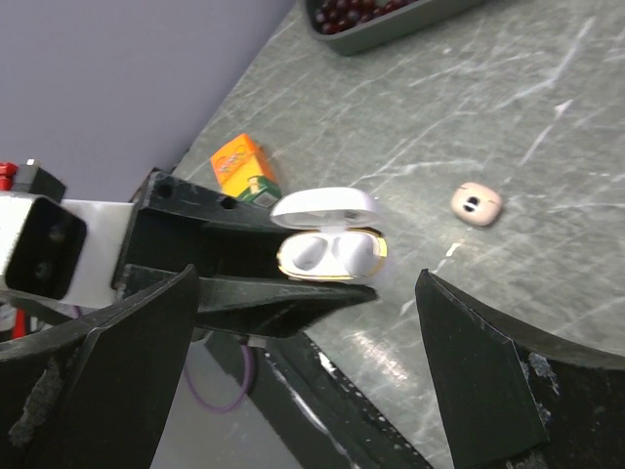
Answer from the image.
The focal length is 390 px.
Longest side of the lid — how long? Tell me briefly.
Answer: At its longest, the lid measures roughly 5.0 centimeters.
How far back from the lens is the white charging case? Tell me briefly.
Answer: The camera is separated from the white charging case by 17.6 centimeters.
